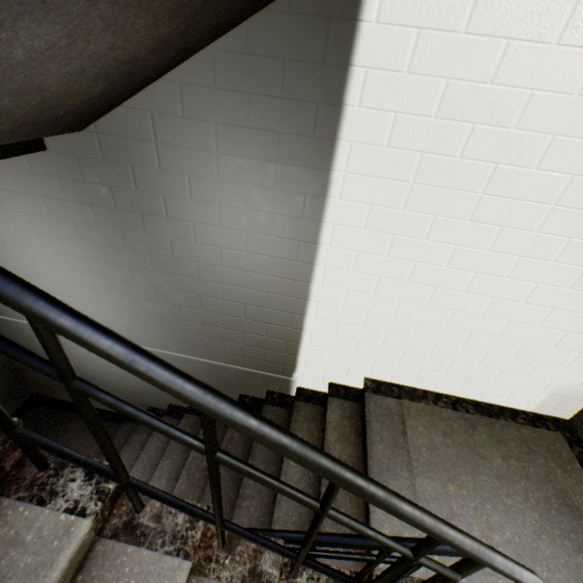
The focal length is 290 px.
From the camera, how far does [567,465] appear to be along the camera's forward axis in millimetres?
2260

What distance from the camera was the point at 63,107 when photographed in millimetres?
1368

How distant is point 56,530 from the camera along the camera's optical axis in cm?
85

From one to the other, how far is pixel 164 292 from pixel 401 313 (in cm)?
200

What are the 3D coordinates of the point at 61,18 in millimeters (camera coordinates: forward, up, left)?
(794, 744, 627)

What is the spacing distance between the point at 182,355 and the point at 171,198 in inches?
66.1

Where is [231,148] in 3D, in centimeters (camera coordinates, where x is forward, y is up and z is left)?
(179, 87, 37)

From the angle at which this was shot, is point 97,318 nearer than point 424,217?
No

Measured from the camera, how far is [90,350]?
500 millimetres

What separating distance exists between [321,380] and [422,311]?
120cm

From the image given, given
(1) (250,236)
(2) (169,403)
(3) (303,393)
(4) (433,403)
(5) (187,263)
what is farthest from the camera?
(2) (169,403)

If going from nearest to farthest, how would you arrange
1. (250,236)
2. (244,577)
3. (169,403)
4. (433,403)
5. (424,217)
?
(244,577), (424,217), (250,236), (433,403), (169,403)

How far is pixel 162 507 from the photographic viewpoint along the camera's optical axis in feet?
3.48

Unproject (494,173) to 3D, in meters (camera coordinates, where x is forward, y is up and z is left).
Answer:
(1.62, 0.66, -1.13)

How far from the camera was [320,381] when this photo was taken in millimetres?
2891

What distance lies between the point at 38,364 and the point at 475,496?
2608 millimetres

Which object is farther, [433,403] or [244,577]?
[433,403]

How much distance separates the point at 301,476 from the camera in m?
2.31

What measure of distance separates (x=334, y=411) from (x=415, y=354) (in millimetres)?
867

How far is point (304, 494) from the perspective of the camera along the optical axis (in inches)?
29.9

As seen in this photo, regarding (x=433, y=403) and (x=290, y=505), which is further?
(x=433, y=403)

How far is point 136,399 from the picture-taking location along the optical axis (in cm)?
370

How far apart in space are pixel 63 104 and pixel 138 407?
1492 millimetres
